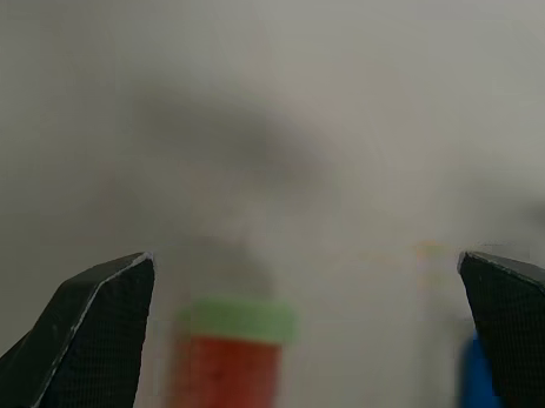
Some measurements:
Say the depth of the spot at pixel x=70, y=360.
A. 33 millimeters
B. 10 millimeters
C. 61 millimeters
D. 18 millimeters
C.
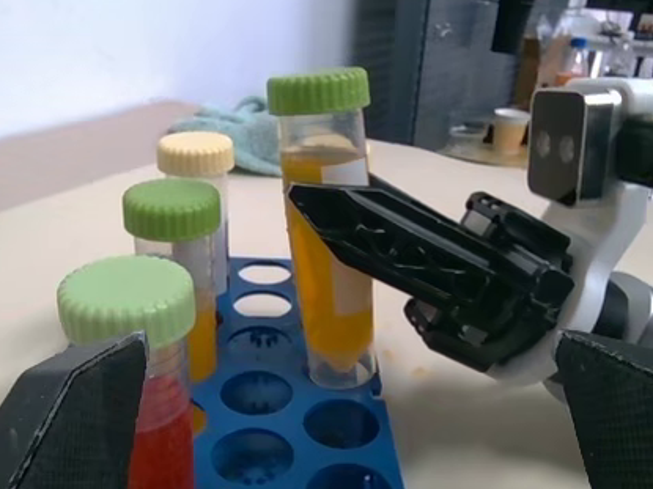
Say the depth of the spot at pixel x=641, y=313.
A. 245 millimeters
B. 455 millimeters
A.
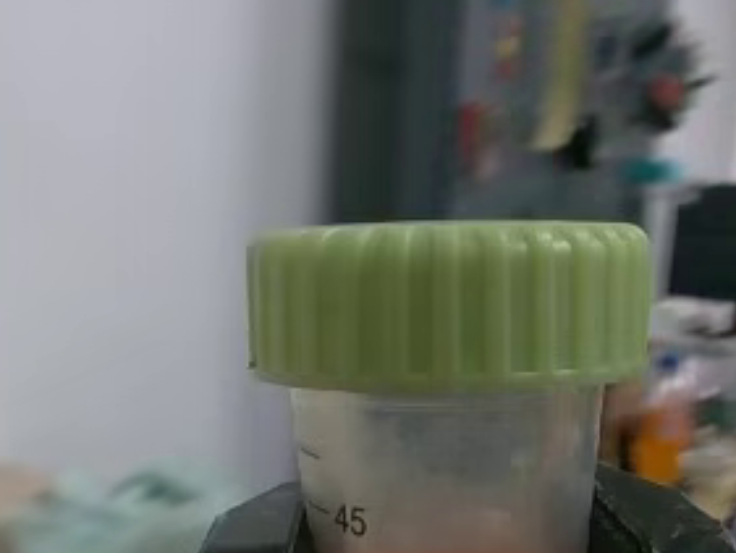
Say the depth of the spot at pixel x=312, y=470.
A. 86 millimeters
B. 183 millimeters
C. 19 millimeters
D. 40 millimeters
A.
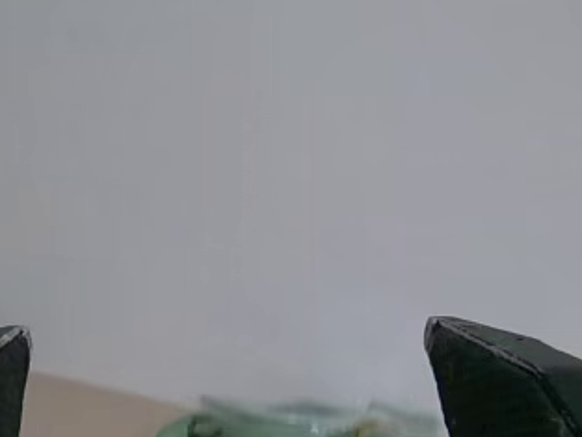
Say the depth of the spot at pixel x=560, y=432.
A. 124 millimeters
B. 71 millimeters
B.
